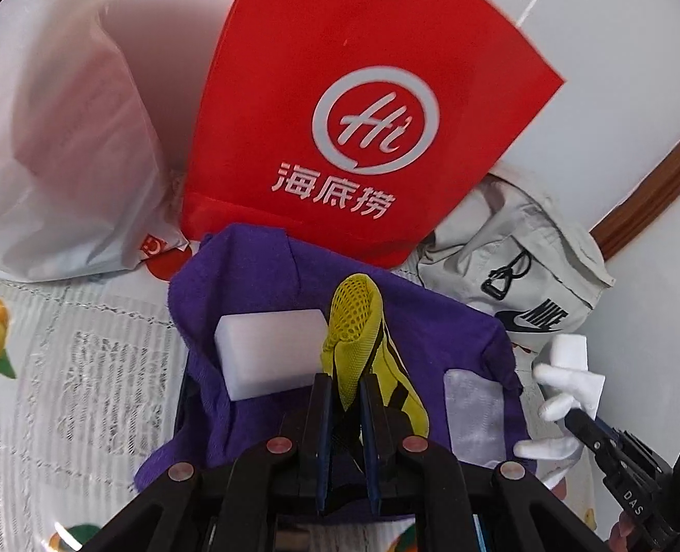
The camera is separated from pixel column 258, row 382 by 19cm.
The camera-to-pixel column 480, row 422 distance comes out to 27cm.
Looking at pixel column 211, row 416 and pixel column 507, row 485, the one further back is pixel column 211, row 416.
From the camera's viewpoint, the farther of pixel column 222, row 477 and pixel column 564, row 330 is pixel column 564, row 330.
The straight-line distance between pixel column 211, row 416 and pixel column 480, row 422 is 25cm.
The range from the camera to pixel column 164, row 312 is 21cm.
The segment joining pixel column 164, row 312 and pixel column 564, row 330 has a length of 51cm.
